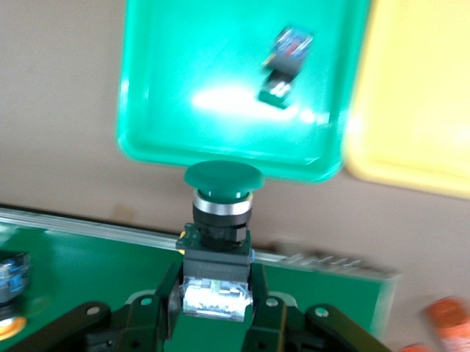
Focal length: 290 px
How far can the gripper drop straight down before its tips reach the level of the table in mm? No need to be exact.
Approx. 183 millimeters

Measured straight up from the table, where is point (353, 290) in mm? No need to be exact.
Approx. 68 millimeters

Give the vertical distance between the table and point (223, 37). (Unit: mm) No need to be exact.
Approx. 0 millimeters

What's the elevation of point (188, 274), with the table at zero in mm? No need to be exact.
Approx. 208 millimeters

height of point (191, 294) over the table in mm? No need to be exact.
Approx. 210 millimeters

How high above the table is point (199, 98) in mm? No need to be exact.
Approx. 0 millimeters

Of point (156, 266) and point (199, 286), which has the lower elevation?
Point (156, 266)

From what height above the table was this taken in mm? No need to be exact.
Approx. 337 millimeters

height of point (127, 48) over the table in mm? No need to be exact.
Approx. 23 millimeters

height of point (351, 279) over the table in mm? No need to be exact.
Approx. 68 millimeters

